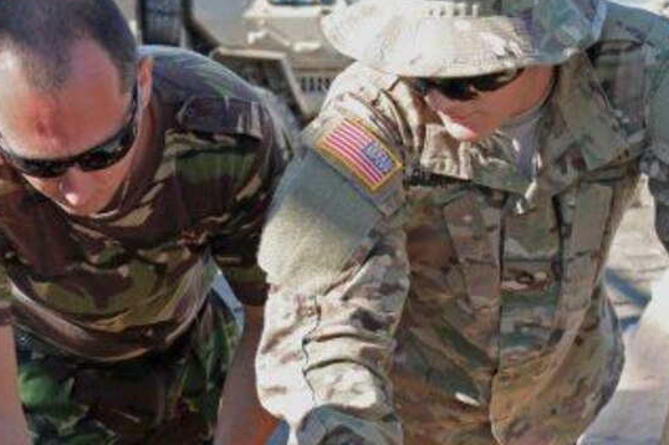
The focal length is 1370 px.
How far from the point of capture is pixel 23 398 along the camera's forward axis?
10.1 feet

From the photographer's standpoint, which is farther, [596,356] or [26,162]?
[596,356]

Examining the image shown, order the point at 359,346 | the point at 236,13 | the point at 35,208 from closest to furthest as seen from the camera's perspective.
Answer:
1. the point at 359,346
2. the point at 35,208
3. the point at 236,13

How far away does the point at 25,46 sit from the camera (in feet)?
8.03

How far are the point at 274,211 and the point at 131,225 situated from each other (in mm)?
436

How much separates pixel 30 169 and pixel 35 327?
65 cm

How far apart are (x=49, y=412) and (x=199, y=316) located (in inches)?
16.5

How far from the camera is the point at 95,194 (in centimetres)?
261

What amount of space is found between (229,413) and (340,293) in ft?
2.05

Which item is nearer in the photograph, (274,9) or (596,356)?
(596,356)

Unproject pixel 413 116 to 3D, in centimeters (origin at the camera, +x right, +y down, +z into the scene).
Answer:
(15, -20, 264)

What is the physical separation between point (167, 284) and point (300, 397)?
733 mm

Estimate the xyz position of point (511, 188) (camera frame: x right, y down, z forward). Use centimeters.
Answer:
(35, -7, 267)

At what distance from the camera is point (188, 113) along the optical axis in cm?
281

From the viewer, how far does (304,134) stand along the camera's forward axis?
8.53 feet

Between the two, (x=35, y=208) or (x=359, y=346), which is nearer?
(x=359, y=346)

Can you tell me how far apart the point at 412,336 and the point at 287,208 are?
56cm

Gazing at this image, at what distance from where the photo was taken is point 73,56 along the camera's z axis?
2447mm

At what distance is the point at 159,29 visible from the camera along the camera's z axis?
14.0 meters

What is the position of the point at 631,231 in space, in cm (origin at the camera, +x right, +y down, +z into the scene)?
(240, 8, 1107)

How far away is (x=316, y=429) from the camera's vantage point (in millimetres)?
2254

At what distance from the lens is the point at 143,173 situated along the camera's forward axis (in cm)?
276

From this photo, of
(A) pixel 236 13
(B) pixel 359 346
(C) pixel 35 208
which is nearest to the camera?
(B) pixel 359 346
